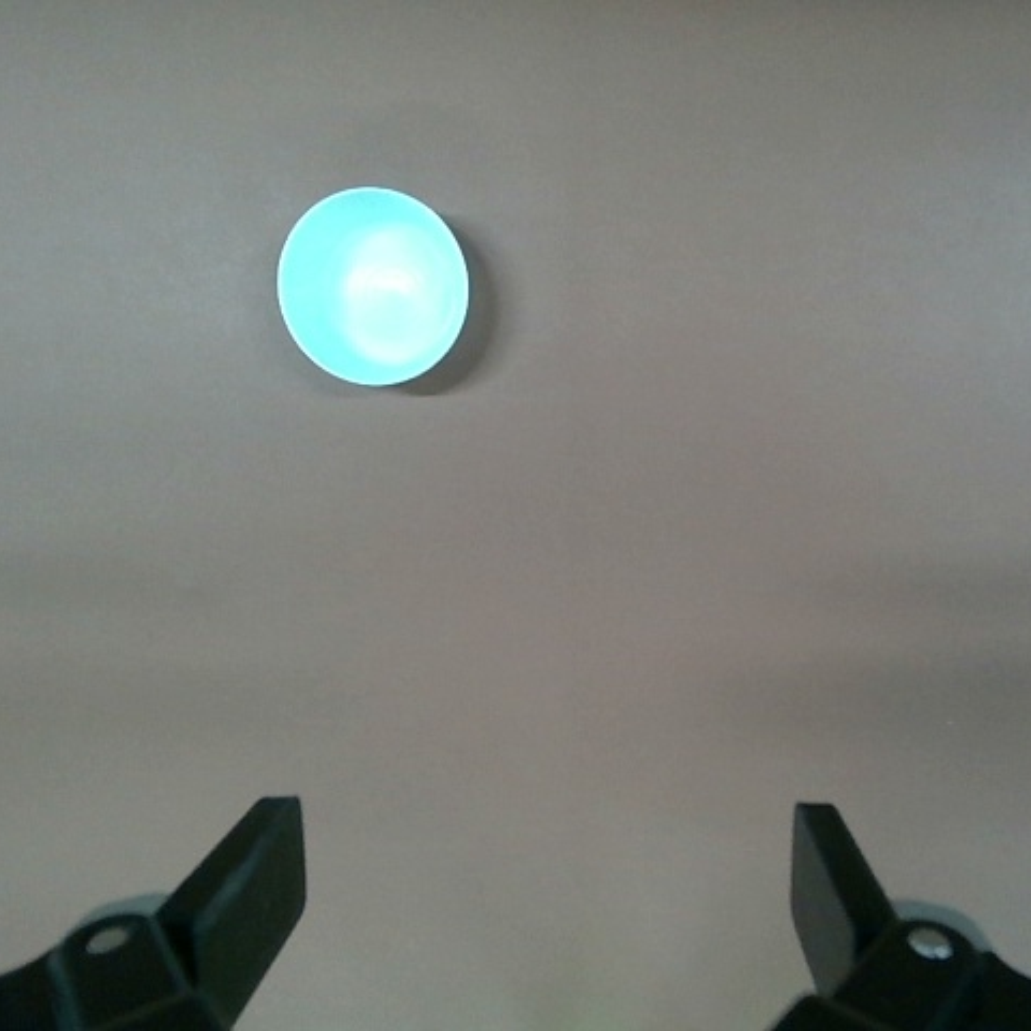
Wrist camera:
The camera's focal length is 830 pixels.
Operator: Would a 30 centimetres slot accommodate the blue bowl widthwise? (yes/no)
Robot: yes
